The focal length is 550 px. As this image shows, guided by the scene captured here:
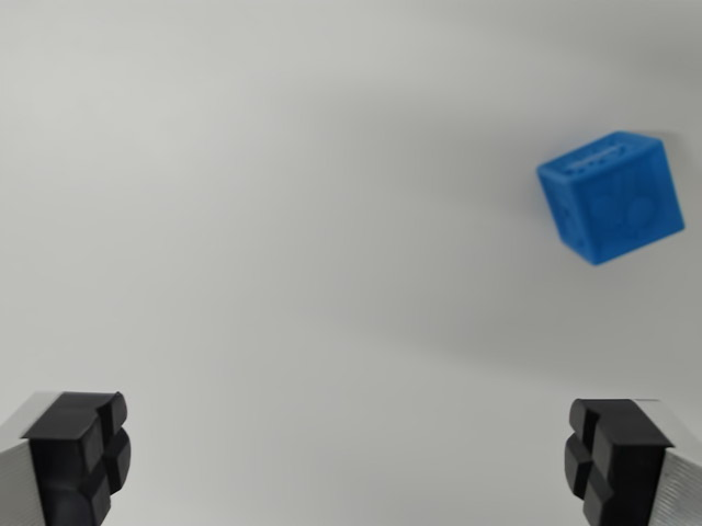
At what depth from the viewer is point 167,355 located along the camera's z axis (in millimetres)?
384

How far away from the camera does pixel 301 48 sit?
0.330m

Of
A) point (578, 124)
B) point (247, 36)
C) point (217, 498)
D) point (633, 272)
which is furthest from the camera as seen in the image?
point (217, 498)

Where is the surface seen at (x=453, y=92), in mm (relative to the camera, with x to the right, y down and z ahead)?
(57, -105, 339)

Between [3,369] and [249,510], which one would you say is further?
[249,510]

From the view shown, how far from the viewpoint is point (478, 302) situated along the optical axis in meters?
0.380

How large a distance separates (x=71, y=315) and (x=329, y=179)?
19.5cm

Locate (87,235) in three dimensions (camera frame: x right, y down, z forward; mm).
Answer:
(-174, -19, 358)

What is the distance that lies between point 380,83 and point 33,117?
20.9cm

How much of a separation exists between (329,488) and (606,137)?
312 millimetres

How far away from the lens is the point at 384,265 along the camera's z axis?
370 millimetres

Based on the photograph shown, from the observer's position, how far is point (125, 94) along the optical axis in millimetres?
334

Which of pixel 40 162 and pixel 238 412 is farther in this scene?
pixel 238 412

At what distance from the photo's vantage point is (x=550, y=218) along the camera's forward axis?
0.364m

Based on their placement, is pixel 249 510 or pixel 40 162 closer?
pixel 40 162

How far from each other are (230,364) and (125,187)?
13.6 cm

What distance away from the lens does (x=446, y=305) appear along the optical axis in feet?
1.245

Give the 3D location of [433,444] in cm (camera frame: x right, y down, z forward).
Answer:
(5.5, 13.3, 41.1)

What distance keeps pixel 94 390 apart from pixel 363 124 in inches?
10.21

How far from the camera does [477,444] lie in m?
0.412

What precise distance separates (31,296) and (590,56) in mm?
385

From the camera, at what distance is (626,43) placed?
1.095ft

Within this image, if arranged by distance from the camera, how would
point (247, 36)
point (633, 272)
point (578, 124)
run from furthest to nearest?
point (633, 272)
point (578, 124)
point (247, 36)
